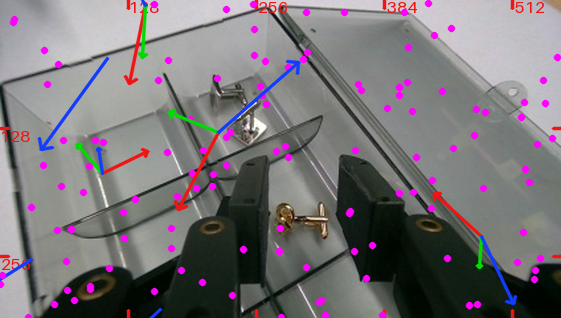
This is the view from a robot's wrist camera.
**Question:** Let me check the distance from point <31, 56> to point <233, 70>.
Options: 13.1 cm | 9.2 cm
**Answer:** 13.1 cm

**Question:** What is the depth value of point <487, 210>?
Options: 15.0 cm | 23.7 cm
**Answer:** 15.0 cm

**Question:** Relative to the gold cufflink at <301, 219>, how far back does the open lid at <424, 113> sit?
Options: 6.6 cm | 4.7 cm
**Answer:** 4.7 cm

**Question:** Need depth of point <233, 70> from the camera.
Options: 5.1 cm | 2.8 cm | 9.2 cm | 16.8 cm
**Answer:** 16.8 cm

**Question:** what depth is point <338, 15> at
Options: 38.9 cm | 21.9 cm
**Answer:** 21.9 cm

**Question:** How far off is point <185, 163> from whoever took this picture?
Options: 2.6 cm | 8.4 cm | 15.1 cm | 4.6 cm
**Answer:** 15.1 cm

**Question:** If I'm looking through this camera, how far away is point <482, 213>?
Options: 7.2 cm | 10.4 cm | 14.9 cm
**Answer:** 14.9 cm

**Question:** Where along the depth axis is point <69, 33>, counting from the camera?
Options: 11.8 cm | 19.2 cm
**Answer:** 19.2 cm

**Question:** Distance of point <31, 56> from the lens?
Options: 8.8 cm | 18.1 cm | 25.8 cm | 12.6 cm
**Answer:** 18.1 cm

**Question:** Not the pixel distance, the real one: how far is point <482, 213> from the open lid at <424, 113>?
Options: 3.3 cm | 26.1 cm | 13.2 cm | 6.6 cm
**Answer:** 6.6 cm

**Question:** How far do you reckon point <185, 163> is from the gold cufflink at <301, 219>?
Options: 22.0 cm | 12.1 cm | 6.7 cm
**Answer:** 6.7 cm

